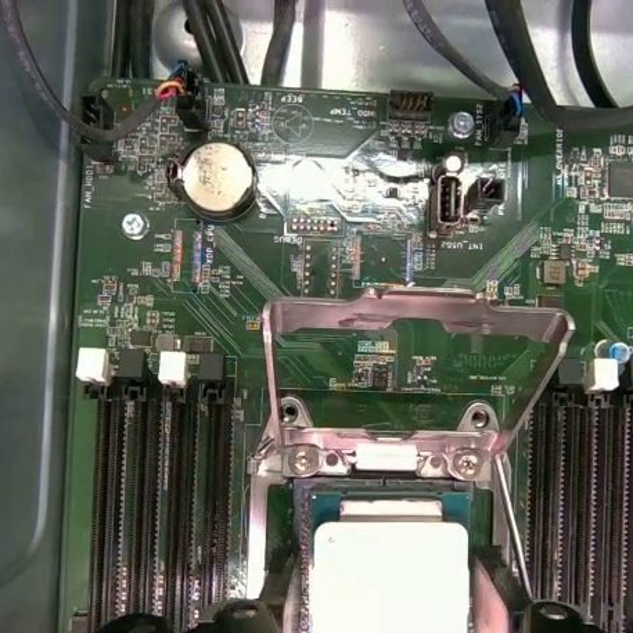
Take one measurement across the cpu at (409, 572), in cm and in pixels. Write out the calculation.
True size ≈ 4.4 cm
Edges: (308, 571), (470, 574)
Size in pixels = √((470 - 308)² + (574 - 571)²) = 162 px
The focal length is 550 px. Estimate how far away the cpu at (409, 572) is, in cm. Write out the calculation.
Distance from the camera = focal length · true size / size in pixels = 550 · 4.4 / 162 = 14.9 cm
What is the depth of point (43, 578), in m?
0.148
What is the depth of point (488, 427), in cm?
16.2
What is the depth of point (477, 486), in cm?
16.0
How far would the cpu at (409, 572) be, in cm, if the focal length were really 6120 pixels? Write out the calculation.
Distance from the camera = focal length · true size / size in pixels = 6120 · 4.4 / 162 = 166.2 cm
